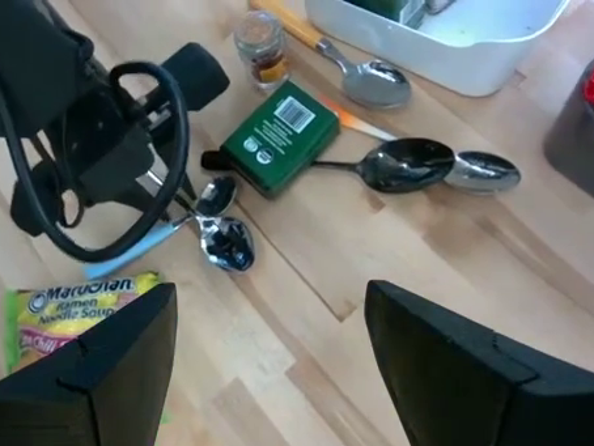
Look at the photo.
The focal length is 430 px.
In the gripper's frame, the packet at column 51, row 314 sits relative to its pointing line, up or down, at 5 in down.
In the gripper's forward direction, the gap from the tips to the packet at column 51, row 314 measures 8 in.
Depth-wise, along the approach, the green box at column 289, row 130 lies in front of the fingers by 10 in.
